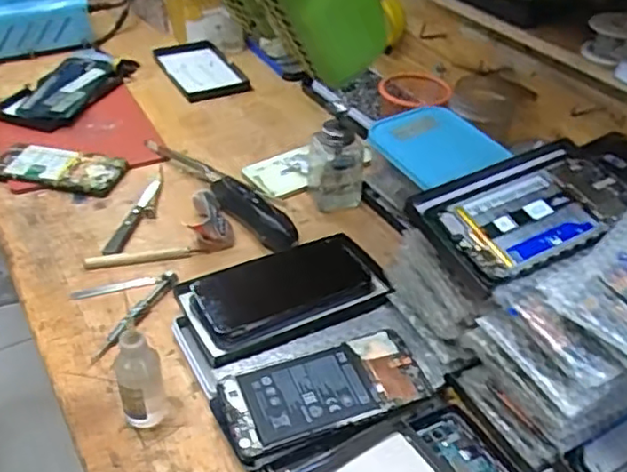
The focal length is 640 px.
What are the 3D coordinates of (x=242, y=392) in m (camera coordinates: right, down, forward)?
(-0.056, 0.124, 0.503)

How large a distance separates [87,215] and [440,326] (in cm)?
41.1

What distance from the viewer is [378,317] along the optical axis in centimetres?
57.9

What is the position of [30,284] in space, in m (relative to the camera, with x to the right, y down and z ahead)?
(-0.282, 0.048, 0.629)

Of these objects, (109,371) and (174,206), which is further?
(174,206)

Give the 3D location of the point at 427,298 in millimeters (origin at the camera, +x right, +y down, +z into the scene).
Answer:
(99, 54, 558)

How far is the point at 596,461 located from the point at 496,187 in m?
0.214

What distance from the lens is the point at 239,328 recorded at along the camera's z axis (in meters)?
0.557

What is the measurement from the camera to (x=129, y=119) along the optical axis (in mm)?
864

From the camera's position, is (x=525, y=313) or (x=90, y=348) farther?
(x=90, y=348)

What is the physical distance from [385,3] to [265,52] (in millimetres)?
271

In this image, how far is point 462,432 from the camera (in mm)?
514

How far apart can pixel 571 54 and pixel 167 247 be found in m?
0.443

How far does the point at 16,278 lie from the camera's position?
629 mm

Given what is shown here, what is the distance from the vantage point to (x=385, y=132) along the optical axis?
0.703 metres

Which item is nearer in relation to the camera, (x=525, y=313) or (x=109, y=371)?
(x=525, y=313)

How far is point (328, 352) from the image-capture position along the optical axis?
1.753ft

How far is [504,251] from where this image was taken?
1.535 feet

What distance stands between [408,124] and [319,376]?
1.049 ft

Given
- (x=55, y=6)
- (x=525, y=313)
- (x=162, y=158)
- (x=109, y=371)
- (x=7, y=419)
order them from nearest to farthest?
(x=525, y=313) < (x=109, y=371) < (x=162, y=158) < (x=55, y=6) < (x=7, y=419)

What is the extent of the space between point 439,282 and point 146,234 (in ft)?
1.075

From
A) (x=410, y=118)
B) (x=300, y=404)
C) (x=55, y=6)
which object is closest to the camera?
(x=300, y=404)

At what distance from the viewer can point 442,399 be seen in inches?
20.75
